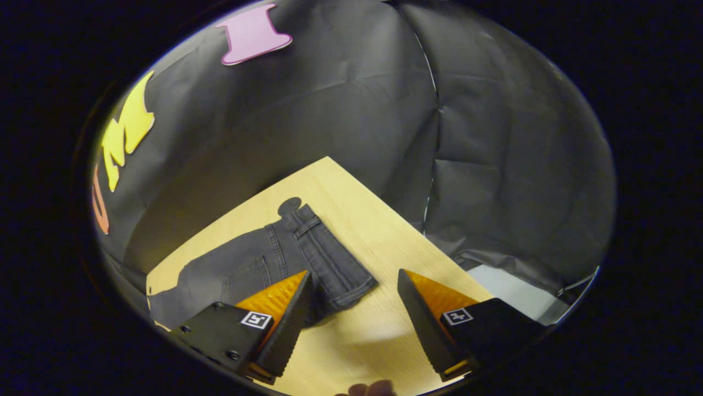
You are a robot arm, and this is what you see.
The distance between the lens and the waistband near 324,250 is 20.5 cm.
From the look of it, the point at 304,73 is 30.8 cm from the camera.
As the crow flies, the waistband near 324,250 to the point at 256,140 is 34.3 cm.
A straight line from the point at 304,73 to the point at 262,239 would be 42.3 cm long.
From the point at 478,147 to the point at 375,83 it is 37.2 cm.
Comparing the point at 302,72 and the point at 249,241, the more distant object is the point at 302,72.
